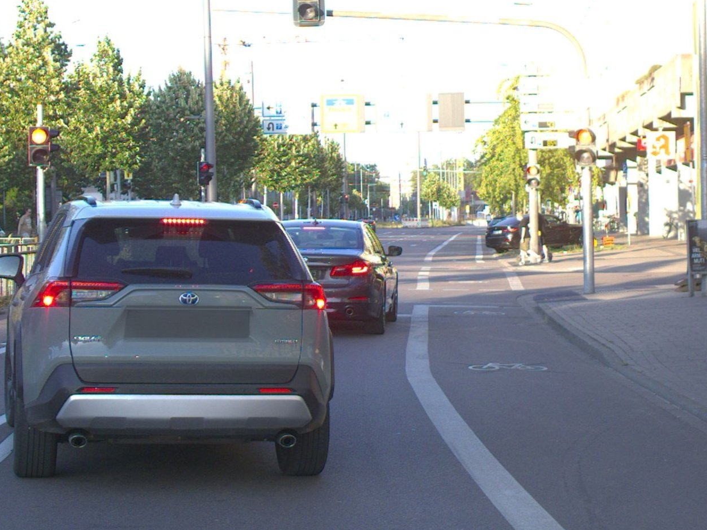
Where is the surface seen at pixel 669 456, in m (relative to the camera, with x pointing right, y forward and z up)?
(2.13, 13.20, -1.28)

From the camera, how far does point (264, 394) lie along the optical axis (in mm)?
10609

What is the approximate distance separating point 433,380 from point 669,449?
5.35 m

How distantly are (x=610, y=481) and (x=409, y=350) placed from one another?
1036 cm

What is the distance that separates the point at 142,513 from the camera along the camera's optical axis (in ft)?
34.1

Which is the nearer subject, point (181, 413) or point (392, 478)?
point (181, 413)

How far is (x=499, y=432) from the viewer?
1452 centimetres

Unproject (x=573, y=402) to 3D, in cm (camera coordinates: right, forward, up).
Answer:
(189, 1681, -117)

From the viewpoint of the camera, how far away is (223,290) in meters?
10.6

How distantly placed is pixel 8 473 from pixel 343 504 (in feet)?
7.76

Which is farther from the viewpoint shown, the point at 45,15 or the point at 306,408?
the point at 45,15

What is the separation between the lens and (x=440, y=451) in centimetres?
1336

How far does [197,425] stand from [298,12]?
27.1m

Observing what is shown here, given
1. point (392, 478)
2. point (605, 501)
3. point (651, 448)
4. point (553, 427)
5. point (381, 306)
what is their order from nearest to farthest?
point (605, 501), point (392, 478), point (651, 448), point (553, 427), point (381, 306)

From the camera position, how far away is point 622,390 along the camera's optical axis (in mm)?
17989

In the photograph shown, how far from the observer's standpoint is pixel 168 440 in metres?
10.5

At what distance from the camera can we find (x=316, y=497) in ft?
36.5

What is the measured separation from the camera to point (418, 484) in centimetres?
1177

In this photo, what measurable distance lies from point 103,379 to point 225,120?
2424 inches

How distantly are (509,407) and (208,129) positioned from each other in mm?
56322

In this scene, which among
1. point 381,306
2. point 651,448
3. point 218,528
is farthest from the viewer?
point 381,306

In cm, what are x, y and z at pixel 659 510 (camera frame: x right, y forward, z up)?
(170, 1087, -136)

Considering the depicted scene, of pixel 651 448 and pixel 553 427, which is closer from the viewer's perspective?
pixel 651 448
